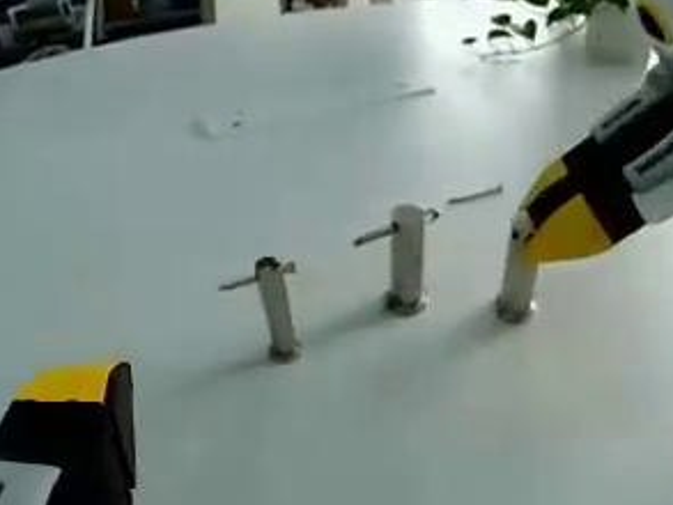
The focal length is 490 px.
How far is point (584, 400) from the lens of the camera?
224 mm

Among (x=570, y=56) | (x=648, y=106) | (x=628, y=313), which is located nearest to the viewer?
(x=648, y=106)

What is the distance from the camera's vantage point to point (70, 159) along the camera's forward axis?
46.6cm

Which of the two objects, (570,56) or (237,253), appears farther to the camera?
(570,56)

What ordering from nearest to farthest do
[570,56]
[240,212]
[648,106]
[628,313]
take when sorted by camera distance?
[648,106] < [628,313] < [240,212] < [570,56]

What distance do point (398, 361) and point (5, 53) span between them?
524.0 centimetres

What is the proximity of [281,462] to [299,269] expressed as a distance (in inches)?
5.54

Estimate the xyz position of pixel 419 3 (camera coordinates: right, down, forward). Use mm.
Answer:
(207, -639, 1125)

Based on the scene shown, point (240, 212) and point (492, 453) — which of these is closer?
point (492, 453)

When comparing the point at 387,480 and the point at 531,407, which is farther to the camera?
the point at 531,407

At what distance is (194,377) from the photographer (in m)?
0.254

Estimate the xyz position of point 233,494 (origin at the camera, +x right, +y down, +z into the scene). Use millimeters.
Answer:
(-49, 112, 200)

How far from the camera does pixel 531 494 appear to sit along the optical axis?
0.618ft

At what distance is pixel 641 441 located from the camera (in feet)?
0.645

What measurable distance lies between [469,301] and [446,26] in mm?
790

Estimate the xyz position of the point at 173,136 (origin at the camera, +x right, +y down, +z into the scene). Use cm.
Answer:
(-18.0, -11.9, 49.9)

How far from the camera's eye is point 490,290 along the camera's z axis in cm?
29.9

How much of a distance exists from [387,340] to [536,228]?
0.103 m

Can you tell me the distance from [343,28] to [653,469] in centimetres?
90.5

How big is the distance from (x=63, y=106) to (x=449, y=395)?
0.639m

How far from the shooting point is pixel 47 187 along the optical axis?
419 millimetres

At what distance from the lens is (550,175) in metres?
0.245

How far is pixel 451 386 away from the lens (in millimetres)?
243
